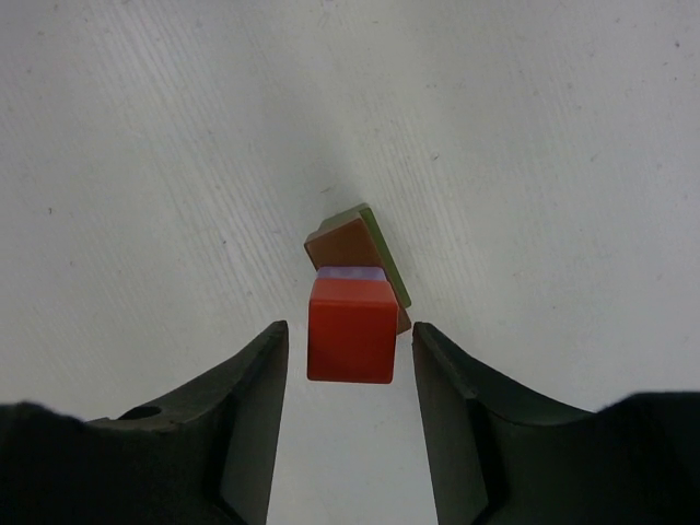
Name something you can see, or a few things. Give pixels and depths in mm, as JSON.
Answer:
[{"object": "orange-red block", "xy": [350, 329], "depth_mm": 141}, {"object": "brown block", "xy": [345, 236], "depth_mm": 198}]

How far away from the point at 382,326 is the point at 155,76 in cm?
19.3

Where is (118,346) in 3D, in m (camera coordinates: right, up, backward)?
(-0.150, -0.048, -0.267)

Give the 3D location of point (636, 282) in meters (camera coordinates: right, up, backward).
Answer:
(0.174, -0.008, -0.267)

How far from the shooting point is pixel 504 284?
266mm

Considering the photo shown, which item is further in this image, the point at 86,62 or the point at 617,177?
the point at 617,177

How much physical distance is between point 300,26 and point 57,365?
25.1 cm

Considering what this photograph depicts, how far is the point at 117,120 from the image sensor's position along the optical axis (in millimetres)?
236

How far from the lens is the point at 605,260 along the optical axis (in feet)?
0.865

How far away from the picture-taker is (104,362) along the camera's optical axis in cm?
26.9

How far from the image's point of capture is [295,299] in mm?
264

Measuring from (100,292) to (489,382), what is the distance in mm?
250

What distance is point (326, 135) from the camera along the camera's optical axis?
9.52 inches

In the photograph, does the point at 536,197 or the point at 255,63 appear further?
the point at 536,197

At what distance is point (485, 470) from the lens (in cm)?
6.8

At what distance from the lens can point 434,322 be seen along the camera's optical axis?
0.888ft

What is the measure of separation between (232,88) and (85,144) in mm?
89
